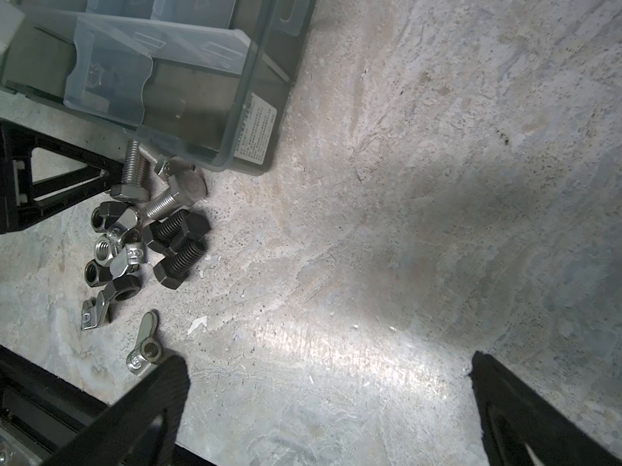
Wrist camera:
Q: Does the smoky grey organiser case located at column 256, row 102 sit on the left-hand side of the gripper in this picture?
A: yes
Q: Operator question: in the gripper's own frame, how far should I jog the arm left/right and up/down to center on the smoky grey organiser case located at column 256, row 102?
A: 3.7 centimetres left, then 6.4 centimetres up
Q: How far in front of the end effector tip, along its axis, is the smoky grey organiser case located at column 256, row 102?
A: 11.0 centimetres
